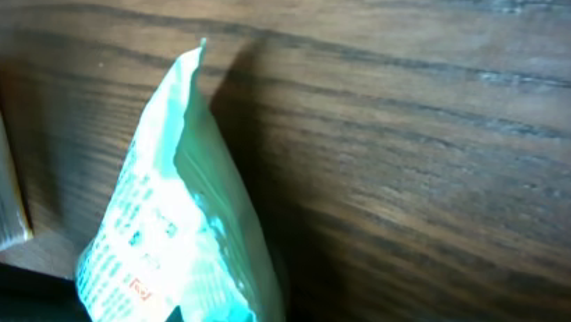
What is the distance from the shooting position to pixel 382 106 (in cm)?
7.8

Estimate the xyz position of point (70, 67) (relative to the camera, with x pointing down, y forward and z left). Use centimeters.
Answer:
(-2.8, 13.0, 6.4)

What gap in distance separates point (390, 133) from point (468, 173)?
0.045 ft

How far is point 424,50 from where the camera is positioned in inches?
2.81

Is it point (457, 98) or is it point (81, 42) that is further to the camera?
point (81, 42)

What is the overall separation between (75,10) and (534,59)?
0.11m

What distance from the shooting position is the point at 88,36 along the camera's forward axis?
4.74 inches

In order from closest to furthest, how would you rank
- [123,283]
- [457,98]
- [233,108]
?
[457,98], [233,108], [123,283]

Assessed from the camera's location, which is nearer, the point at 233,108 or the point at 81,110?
the point at 233,108

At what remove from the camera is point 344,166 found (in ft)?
0.28

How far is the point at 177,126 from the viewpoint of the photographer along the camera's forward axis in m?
0.09

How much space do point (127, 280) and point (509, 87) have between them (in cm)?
10.0

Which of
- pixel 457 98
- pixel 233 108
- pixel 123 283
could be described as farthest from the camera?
pixel 123 283

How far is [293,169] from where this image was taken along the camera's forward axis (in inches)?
3.64

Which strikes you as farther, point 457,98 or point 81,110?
point 81,110

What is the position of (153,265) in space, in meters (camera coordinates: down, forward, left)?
(0.026, 0.108, 0.032)

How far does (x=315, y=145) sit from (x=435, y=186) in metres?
0.02

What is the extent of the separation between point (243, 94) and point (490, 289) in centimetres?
5.8

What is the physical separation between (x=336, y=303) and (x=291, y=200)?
0.02 metres

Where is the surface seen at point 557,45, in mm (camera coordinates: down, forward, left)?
(-15, 62, -35)

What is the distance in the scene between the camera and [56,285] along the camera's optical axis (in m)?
0.14

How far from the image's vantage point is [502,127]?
0.07m

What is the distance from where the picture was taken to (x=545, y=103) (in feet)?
0.21
